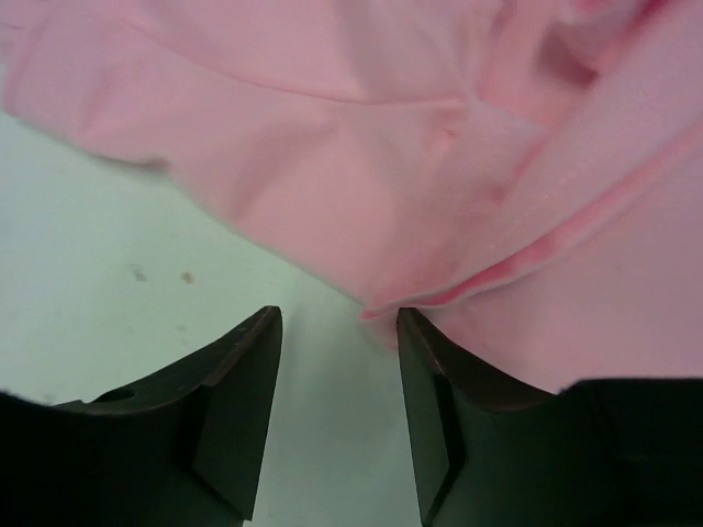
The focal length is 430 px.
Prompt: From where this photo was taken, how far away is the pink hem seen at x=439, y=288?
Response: About 0.155 m.

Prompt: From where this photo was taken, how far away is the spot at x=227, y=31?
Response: About 0.178 m.

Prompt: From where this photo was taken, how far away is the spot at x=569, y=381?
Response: About 0.155 m.

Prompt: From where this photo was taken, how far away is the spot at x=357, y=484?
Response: About 0.182 m.

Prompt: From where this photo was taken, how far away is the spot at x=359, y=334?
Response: About 0.177 m.

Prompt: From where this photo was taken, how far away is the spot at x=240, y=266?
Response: About 0.186 m.

